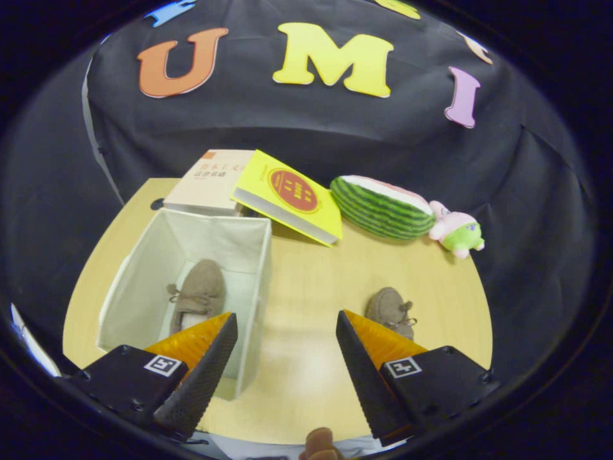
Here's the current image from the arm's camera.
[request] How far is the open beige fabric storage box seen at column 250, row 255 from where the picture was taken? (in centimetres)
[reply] The depth is 34.2 cm.
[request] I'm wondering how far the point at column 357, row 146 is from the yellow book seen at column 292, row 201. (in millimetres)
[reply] Roughly 363 mm.
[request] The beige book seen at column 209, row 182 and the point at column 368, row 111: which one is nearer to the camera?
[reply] Closer: the beige book seen at column 209, row 182
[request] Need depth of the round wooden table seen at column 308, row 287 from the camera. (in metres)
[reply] 0.396 m from the camera.
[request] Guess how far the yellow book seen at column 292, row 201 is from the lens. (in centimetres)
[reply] Depth: 42.4 cm.
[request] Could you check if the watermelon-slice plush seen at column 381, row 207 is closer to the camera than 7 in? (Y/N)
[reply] N.
